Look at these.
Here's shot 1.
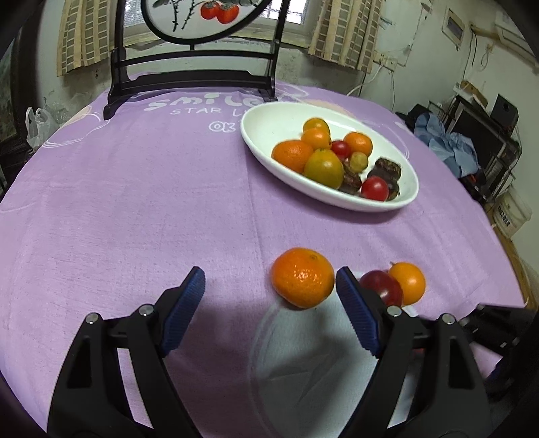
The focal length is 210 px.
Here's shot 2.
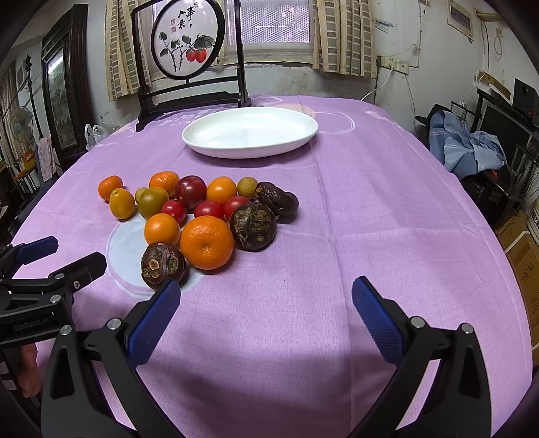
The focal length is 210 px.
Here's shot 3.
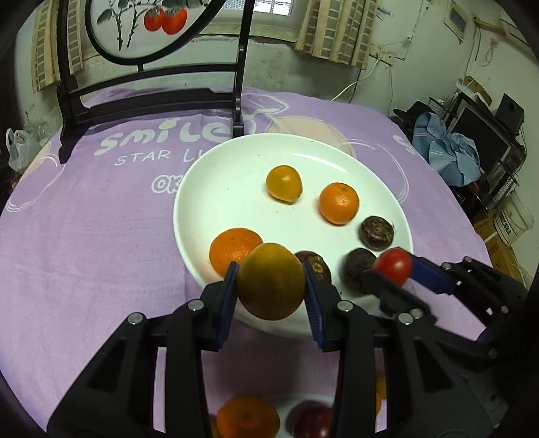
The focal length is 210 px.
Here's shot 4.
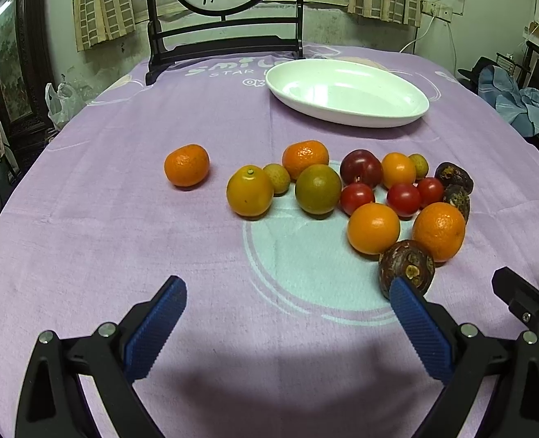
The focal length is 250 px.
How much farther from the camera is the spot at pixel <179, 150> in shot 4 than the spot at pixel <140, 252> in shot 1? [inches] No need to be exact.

3 inches

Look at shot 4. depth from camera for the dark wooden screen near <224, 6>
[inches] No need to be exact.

16 inches

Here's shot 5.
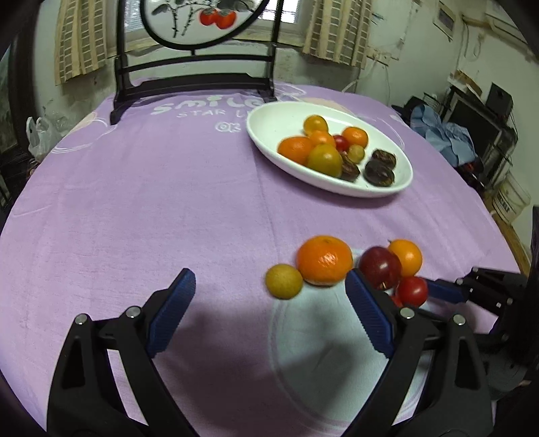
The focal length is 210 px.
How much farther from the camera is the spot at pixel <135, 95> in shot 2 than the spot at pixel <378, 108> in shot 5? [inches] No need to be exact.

20 inches

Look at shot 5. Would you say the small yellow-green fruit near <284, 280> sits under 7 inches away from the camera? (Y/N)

Y

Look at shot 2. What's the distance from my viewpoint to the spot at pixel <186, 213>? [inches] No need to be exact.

9 inches

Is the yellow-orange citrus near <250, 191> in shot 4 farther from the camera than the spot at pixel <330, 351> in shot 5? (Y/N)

Y

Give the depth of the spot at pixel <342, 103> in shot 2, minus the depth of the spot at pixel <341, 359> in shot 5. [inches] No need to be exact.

16 inches

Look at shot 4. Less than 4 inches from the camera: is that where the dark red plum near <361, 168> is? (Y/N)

N

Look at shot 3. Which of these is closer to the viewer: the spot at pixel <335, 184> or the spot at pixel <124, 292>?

the spot at pixel <124, 292>

